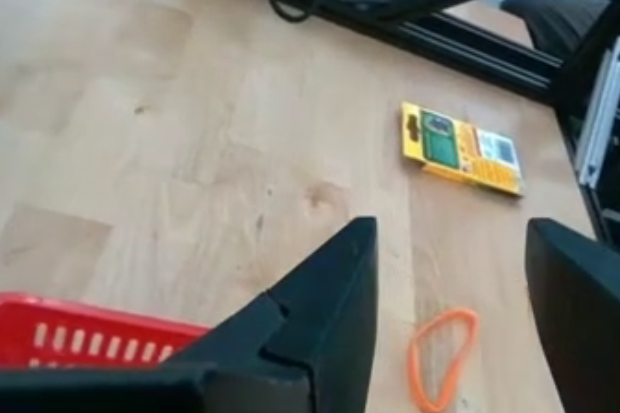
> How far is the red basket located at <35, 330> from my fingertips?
20.9 centimeters
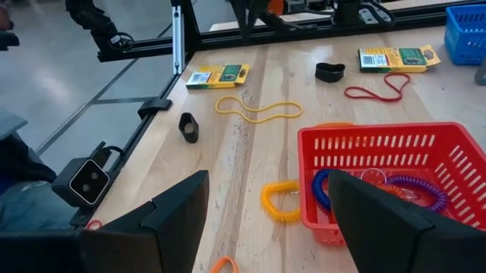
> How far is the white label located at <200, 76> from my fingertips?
42.6 centimeters
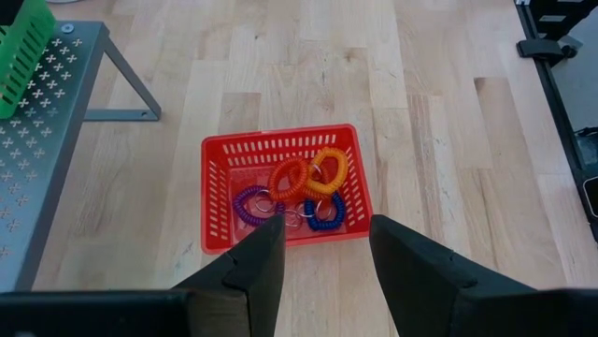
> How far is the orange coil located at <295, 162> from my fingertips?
22.3 centimeters
